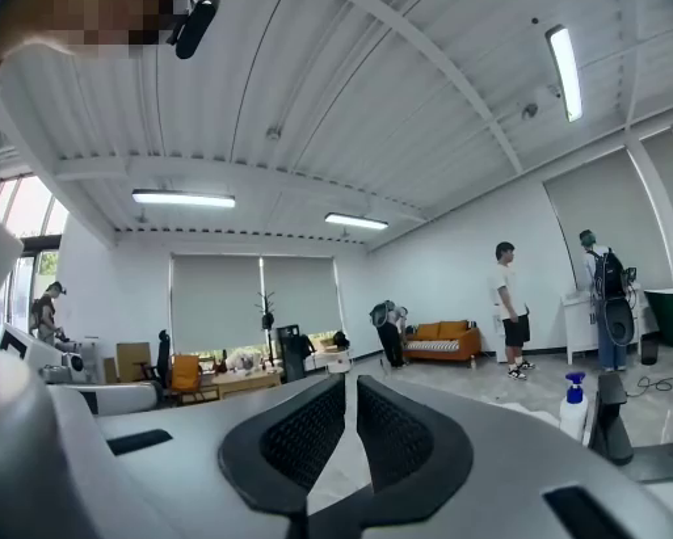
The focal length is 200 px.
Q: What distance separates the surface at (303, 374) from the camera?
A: The surface at (303, 374) appears at a camera distance of 3.45 m.
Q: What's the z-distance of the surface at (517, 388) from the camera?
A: From the lens, the surface at (517, 388) is about 1.38 m away.
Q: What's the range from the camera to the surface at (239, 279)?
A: The surface at (239, 279) appears at a camera distance of 3.70 m.
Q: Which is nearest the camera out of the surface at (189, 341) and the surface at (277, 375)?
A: Between the surface at (189, 341) and the surface at (277, 375), the one closer to the camera is the surface at (277, 375).
